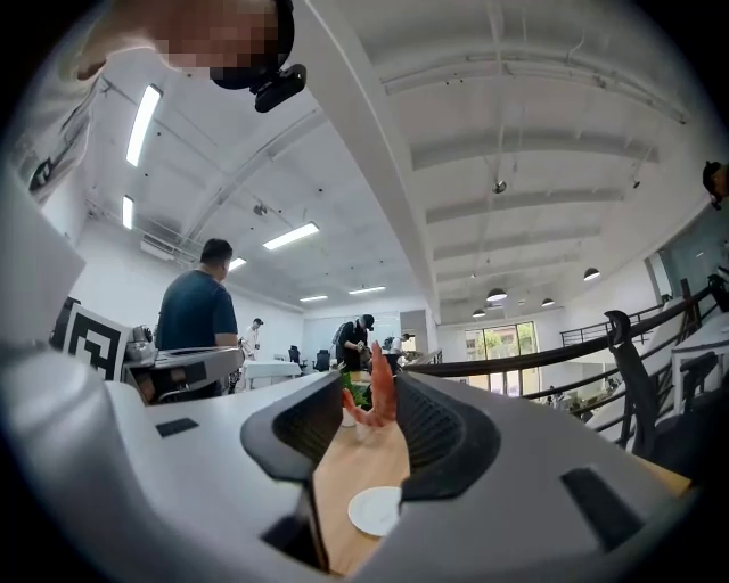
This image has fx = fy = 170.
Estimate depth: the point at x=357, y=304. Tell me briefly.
It's about 6.83 metres away.
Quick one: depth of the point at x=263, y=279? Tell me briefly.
Somewhere near 5.96 metres.
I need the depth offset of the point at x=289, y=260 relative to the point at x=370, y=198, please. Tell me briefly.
Around 2.09 metres deeper.
